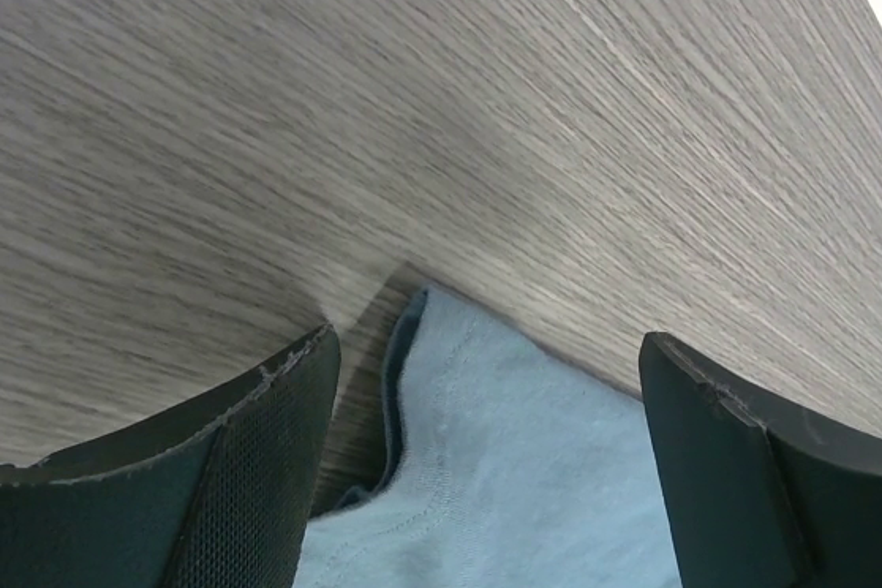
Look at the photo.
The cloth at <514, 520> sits 90 millimeters from the gripper's fingertips.
